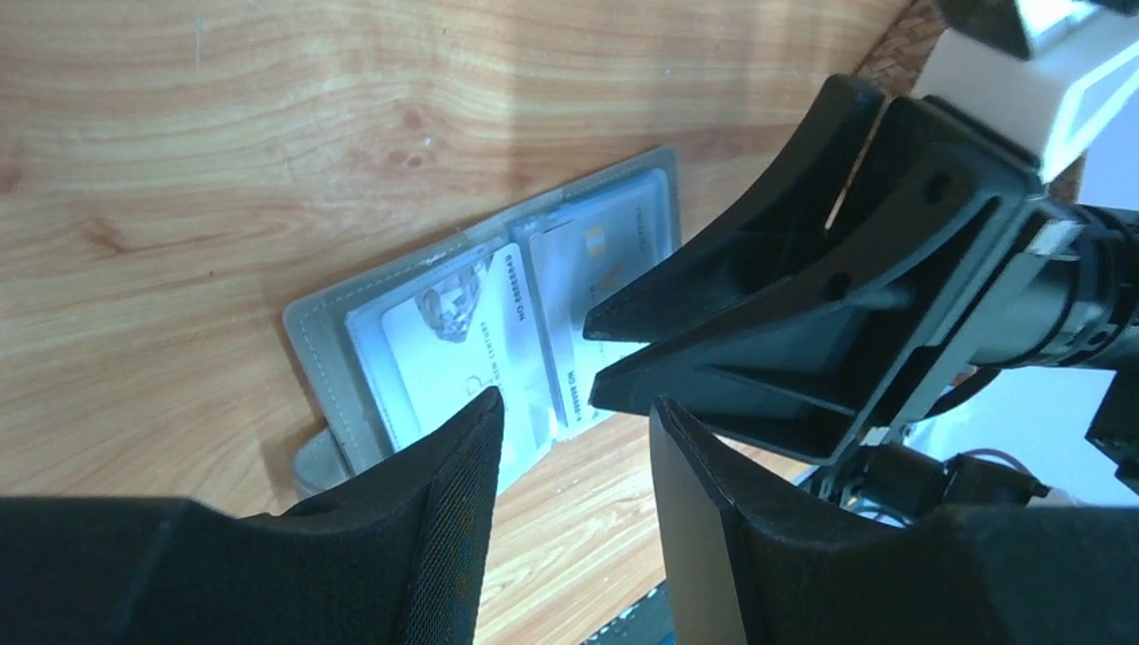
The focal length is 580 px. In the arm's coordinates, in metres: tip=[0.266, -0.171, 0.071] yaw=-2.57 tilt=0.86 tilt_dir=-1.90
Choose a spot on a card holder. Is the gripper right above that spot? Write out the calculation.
Card holder: at (457, 321)
Spot straight below the gripper: (457, 332)
Gap right in the picture ≈ 0.000 m
Gap up in the picture ≈ 0.004 m
Picture right, in the arm's axes = (cos(yaw), sin(yaw)) = (cos(-2.57), sin(-2.57)) = (-0.841, -0.541)
Picture up, in the arm's axes = (-sin(yaw), cos(yaw)) = (0.541, -0.841)
Move = gap right · picture right + gap up · picture up = 0.000 · (-0.841, -0.541) + 0.004 · (0.541, -0.841) = (0.002, -0.003) m
Target = tip + move = (0.266, -0.171) + (0.002, -0.003) = (0.268, -0.174) m
Length of the move = √(0.002² + (-0.003)²) = 0.004 m
Lined up (within 0.02 m)? 0.004 < 0.02, so yes
